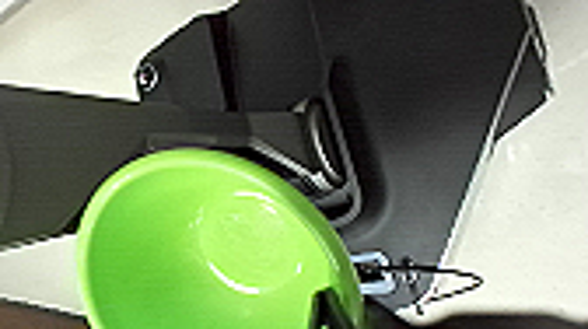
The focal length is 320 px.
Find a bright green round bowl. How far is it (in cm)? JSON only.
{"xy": [222, 239], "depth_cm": 17.2}
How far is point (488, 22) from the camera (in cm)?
35.2
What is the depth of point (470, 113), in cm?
36.0
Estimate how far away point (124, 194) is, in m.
0.147
